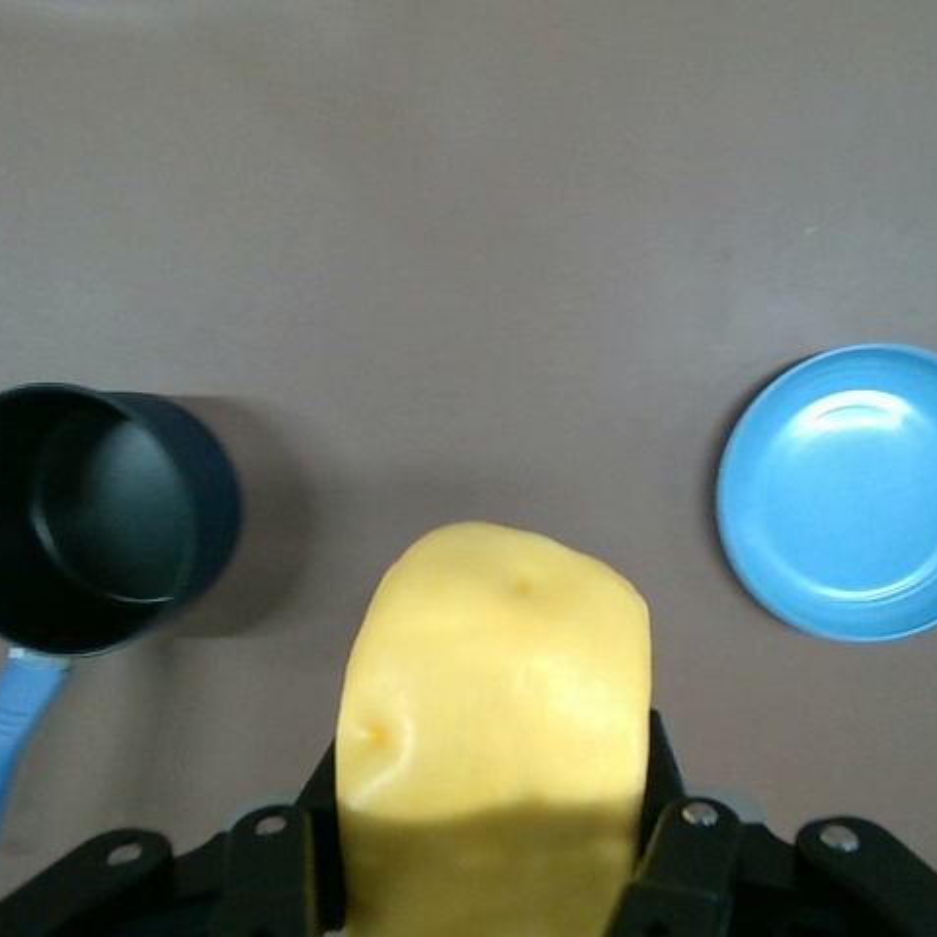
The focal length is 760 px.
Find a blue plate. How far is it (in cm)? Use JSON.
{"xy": [875, 490], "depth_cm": 51.2}
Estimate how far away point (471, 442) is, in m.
0.53
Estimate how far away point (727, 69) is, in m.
0.49
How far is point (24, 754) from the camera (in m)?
0.56
